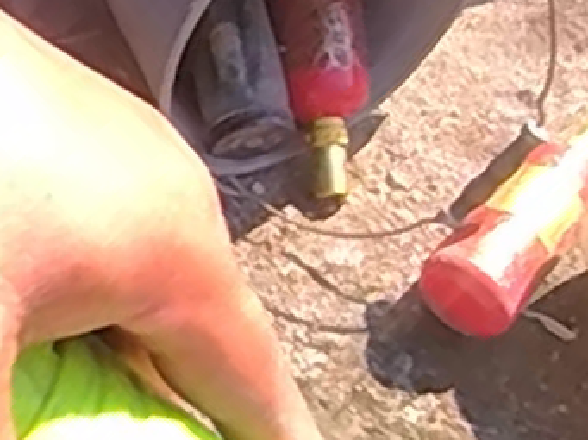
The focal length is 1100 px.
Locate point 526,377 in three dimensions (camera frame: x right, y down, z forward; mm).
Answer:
(176, 119, 832)

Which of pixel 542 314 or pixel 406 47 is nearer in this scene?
pixel 542 314

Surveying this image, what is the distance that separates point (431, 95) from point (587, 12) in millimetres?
176

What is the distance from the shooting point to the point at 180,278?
0.185 metres

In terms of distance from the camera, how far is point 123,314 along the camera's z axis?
18.1cm

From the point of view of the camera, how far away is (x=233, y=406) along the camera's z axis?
0.685 feet

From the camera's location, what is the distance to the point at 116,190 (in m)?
0.172

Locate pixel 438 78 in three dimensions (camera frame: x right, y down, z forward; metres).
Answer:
(0.132, -0.129, 1.005)

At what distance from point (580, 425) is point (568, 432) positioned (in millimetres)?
10

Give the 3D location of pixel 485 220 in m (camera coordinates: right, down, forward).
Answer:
(0.142, 0.000, 0.818)

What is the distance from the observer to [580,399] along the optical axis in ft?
2.683

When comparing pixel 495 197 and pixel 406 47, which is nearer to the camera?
pixel 495 197

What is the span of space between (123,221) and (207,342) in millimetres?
34

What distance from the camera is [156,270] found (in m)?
0.179

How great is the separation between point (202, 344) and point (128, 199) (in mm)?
35

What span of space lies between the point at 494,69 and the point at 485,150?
0.318 ft

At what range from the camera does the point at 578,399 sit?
81.9 centimetres

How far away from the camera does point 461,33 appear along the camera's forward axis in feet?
3.395

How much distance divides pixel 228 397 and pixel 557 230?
668 mm

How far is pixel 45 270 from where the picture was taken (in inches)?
6.35
